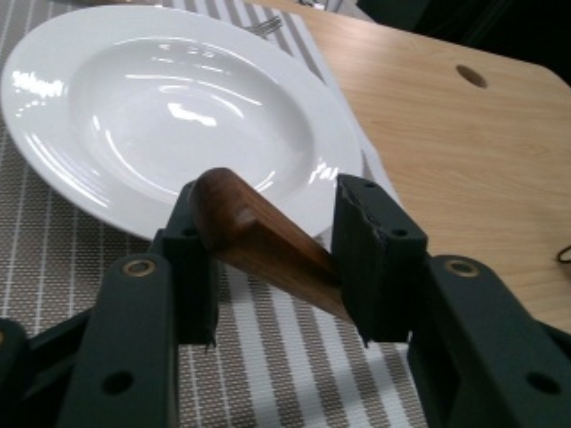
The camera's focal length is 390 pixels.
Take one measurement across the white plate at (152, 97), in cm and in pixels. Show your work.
Real size ≈ 20.6 cm
Edge pixels: (6, 122), (348, 122)
Apparent size = 348 - 6 = 342 px
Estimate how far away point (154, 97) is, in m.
0.263
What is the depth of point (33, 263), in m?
0.178
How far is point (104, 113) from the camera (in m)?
0.235
